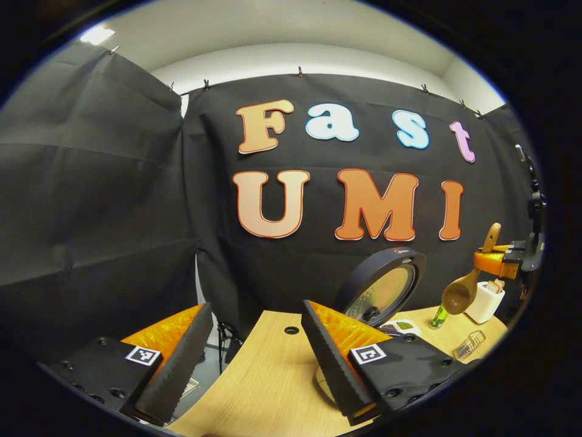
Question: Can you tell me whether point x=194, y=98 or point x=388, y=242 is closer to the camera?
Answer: Looks like point x=388, y=242.

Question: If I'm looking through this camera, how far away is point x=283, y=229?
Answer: About 31.6 inches from the camera.

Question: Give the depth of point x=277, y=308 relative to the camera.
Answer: The camera is 34.4 inches from point x=277, y=308.

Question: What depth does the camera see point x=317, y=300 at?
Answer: The depth is 31.6 inches.

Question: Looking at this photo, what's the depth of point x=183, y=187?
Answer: 33.3 inches, roughly.

